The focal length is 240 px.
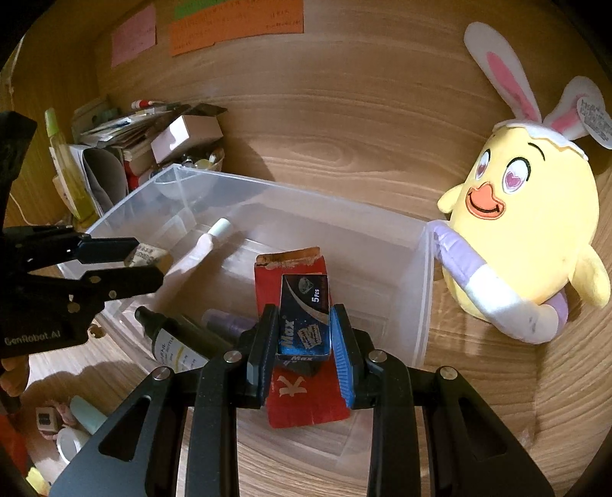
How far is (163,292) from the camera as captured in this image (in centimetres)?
17.8

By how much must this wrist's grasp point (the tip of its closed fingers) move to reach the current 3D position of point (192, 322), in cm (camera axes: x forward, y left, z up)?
(1.0, 7.3, -0.9)

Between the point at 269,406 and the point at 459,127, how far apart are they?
30.4 centimetres

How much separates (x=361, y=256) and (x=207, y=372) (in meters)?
0.159

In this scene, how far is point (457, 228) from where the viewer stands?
157 millimetres

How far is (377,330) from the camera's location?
0.573 feet

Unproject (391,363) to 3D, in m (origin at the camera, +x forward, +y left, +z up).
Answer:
(0.072, -0.031, -0.038)

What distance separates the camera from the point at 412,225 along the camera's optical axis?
15.5cm

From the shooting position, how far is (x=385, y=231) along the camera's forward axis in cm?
16.9

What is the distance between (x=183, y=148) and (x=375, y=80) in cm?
23.7

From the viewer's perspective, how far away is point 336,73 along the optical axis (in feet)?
0.637

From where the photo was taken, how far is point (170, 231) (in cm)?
23.5

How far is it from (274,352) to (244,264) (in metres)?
0.139

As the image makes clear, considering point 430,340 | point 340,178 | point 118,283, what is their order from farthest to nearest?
point 340,178 → point 430,340 → point 118,283

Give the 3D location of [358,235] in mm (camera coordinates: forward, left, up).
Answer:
(183, -45, 15)

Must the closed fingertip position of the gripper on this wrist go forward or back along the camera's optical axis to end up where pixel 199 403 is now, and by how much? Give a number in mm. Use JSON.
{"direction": "back", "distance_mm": 76}

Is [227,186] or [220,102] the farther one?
[220,102]

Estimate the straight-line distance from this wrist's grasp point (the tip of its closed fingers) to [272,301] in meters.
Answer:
0.042

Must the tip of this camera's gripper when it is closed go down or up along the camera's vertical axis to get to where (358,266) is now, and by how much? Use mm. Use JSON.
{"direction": "up", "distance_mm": 26}

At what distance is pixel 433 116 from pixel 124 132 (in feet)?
1.160

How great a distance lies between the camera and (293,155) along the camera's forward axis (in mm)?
283

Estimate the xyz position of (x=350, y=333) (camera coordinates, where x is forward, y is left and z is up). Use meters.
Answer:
(0.093, -0.021, -0.033)

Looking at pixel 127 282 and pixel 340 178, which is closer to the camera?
pixel 127 282

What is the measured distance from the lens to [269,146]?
11.17 inches

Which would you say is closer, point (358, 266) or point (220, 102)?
point (358, 266)

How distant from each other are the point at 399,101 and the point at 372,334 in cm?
22.7

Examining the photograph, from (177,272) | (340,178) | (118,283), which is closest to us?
(118,283)
